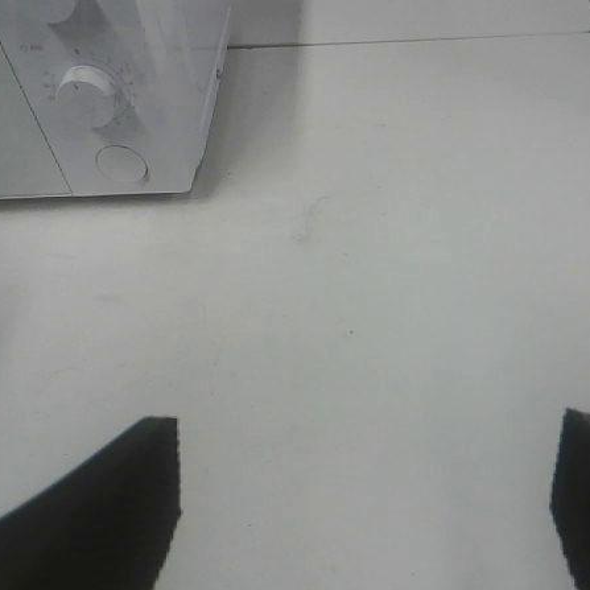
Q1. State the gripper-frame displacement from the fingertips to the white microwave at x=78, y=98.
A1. My fingers reach the white microwave once I move 7.1 inches to the left, 1.4 inches up and 13.9 inches forward.

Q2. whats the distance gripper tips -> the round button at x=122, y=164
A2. Distance from the claw tips to the round button at x=122, y=164 is estimated at 17.2 inches.

